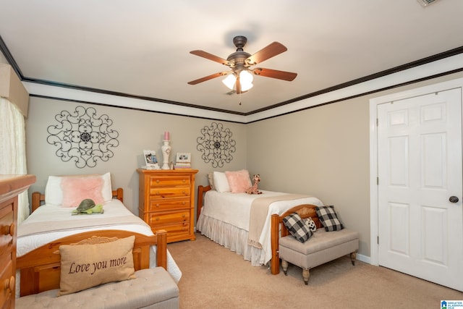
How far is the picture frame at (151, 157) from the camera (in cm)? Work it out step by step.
Endpoints: (150, 150), (150, 167)
Physical size: about 27.2 cm
Size in the image = 167 - 150 = 17 px
Focal length: about 250 px
Depth = focal length * physical size / size in the image = 250 * 27.2 / 17 = 400.0 cm
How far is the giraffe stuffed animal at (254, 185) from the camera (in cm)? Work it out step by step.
Endpoints: (254, 174), (254, 194)
Physical size: about 31.9 cm
Size in the image = 194 - 174 = 20 px
Depth = focal length * physical size / size in the image = 250 * 31.9 / 20 = 398.8 cm
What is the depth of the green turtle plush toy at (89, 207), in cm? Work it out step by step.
Endpoints: (72, 211), (104, 211)
Physical size: about 33.0 cm
Size in the image = 104 - 72 = 32 px
Depth = focal length * physical size / size in the image = 250 * 33.0 / 32 = 257.8 cm
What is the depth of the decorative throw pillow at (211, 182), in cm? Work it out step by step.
Endpoints: (209, 172), (212, 189)
Physical size: about 32.1 cm
Size in the image = sqrt((212 - 209)^2 + (189 - 172)^2) = 17 px
Depth = focal length * physical size / size in the image = 250 * 32.1 / 17 = 472.1 cm
